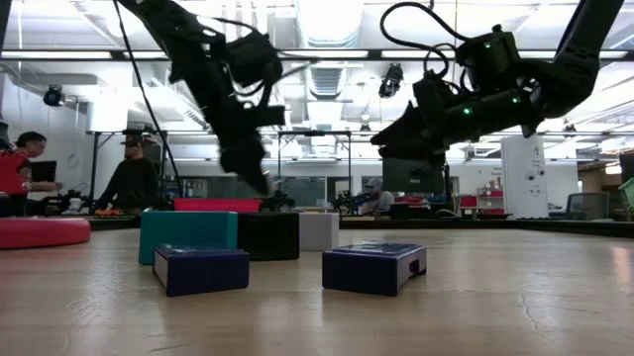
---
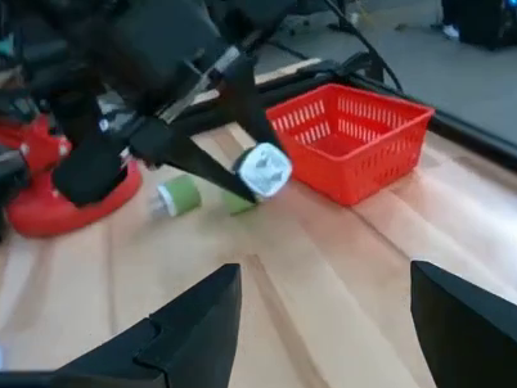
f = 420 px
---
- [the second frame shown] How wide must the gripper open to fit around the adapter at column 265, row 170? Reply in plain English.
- The adapter at column 265, row 170 is approximately 0.031 m in width.
